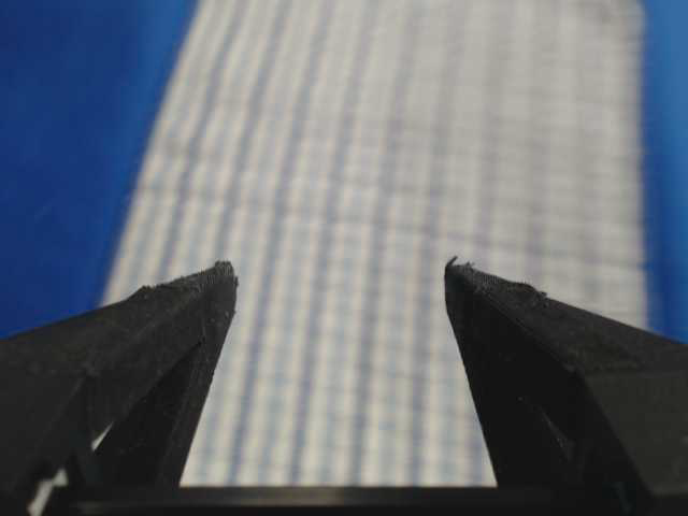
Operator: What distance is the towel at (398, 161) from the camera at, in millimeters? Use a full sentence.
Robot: The distance from the camera to the towel at (398, 161) is 370 millimeters.
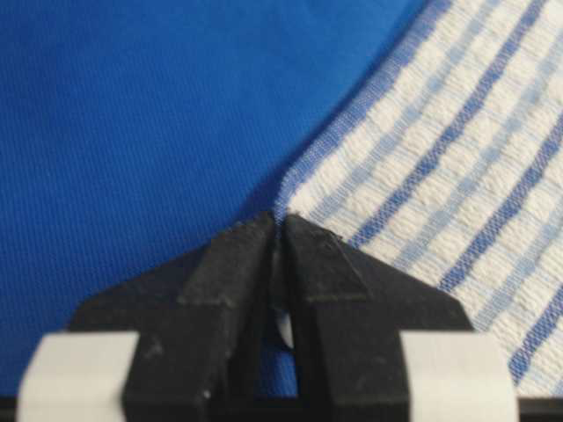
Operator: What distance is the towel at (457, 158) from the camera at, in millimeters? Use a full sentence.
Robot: The distance from the camera to the towel at (457, 158) is 184 millimeters.
